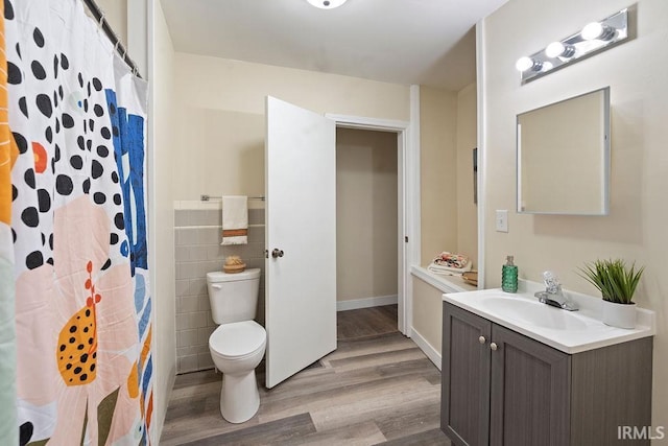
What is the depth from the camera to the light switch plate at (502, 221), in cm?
176.4
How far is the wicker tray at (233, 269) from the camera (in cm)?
221.7
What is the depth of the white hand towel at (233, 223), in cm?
227.5
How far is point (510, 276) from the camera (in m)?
1.620
